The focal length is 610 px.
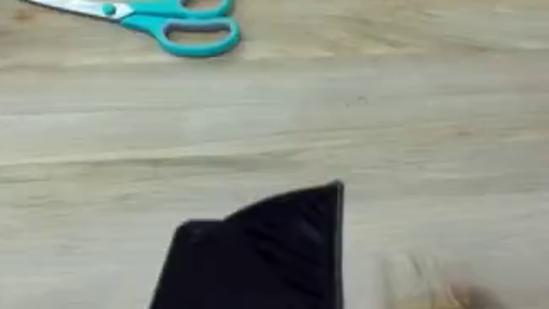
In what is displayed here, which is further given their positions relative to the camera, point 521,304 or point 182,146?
point 182,146

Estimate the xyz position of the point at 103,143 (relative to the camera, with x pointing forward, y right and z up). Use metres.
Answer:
(0.528, -0.140, 0.009)

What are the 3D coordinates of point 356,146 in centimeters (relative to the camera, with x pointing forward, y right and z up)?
(50.8, 7.0, 0.6)

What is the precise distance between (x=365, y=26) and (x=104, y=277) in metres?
0.307

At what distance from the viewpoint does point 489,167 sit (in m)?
0.492

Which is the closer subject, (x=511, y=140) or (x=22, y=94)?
(x=511, y=140)

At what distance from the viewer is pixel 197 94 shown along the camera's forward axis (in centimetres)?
54.0

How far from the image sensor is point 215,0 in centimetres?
57.6

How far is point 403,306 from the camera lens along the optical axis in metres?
0.454

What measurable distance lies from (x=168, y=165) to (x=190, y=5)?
6.21 inches

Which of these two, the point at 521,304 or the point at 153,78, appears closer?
the point at 521,304

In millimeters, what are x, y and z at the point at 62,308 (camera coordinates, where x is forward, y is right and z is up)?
(476, -155, -114)

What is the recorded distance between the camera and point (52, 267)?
48.9 centimetres

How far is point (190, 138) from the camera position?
524 mm

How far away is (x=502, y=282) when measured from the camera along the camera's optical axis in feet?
1.490

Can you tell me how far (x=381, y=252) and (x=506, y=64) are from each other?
20.8 centimetres

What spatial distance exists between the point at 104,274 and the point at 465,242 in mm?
279

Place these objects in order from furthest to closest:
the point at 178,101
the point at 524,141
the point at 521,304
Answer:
the point at 178,101, the point at 524,141, the point at 521,304

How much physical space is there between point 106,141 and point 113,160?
0.019 m

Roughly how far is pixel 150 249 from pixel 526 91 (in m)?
0.343

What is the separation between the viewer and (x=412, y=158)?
19.70 inches

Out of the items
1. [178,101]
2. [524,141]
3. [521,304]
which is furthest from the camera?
[178,101]

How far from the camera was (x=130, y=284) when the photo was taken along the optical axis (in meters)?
0.478
